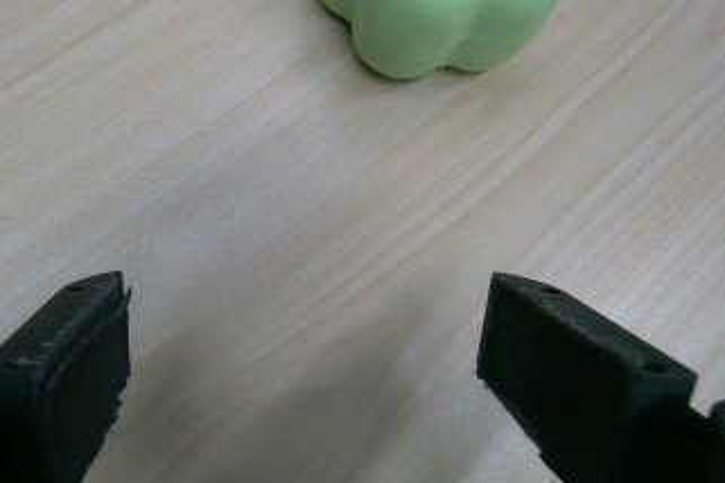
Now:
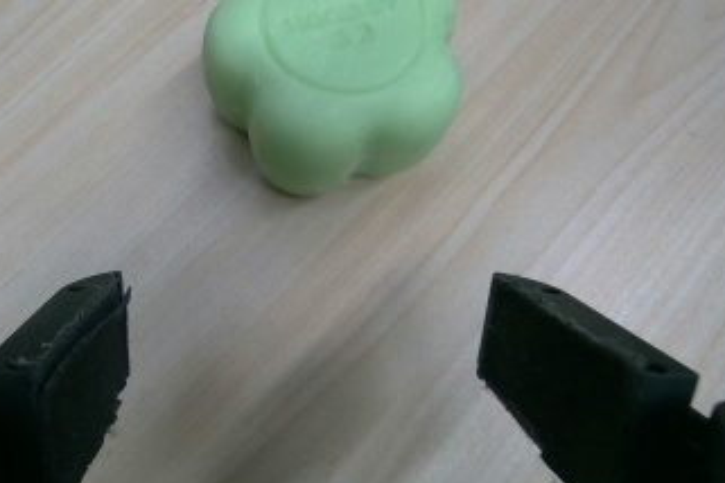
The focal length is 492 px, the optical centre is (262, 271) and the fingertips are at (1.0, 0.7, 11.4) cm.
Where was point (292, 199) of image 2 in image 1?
[383, 82]
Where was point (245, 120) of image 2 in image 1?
[351, 6]
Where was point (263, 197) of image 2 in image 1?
[355, 77]
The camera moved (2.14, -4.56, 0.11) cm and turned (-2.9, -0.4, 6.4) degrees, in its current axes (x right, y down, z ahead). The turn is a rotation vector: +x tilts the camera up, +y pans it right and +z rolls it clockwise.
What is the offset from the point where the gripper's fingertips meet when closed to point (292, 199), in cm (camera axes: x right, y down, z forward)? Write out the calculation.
Same point in image 1: (383, 82)
Lens distortion: small
With the camera's turn undone = (383, 82) rotated by (2.9, 0.4, -6.4) degrees = (366, 40)
Parallax in y = 40 - 199 = -159 px
Pixels from centre = 40 - 271 = -231 px
Depth = (focal length × move down - pixels from centre × move ahead) / parallax = (492 × (-4.56) - (-231) × 0.11) / (-159) = (-2243.52 - (-25.41)) / (-159) = -2218.11 / (-159) = 14.0 cm
Right of the camera = (x - centre x) × depth / focal length = (292 - 262) × 14.0 / 492 = 0.9 cm
Down from the camera = (y - centre y) × depth / focal length = (199 - 271) × 14.0 / 492 = -2.0 cm
From the fingertips = (right, down, depth) - fingertips = (0.9, -2.0, 14.0) - (1.0, 0.7, 11.4) = (-0.1, -2.7, 2.6) cm
Between the fingers? no
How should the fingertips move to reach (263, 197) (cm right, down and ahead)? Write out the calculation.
Same point in image 1: (355, 77)
Lens distortion: small
With the camera's turn undone = (355, 77) rotated by (2.9, 0.4, -6.4) degrees = (337, 38)
Parallax in y = 38 - 197 = -159 px
Pixels from centre = 38 - 271 = -233 px
Depth = (focal length × move down - pixels from centre × move ahead) / parallax = (492 × (-4.56) - (-233) × 0.11) / (-159) = (-2243.52 - (-25.63)) / (-159) = -2217.89 / (-159) = 13.9 cm
Right of the camera = (x - centre x) × depth / focal length = (263 - 262) × 13.9 / 492 = 0.0 cm
Down from the camera = (y - centre y) × depth / focal length = (197 - 271) × 13.9 / 492 = -2.1 cm
From the fingertips = (right, down, depth) - fingertips = (0.0, -2.1, 13.9) - (1.0, 0.7, 11.4) = (-1.0, -2.8, 2.5) cm
Between the fingers? no
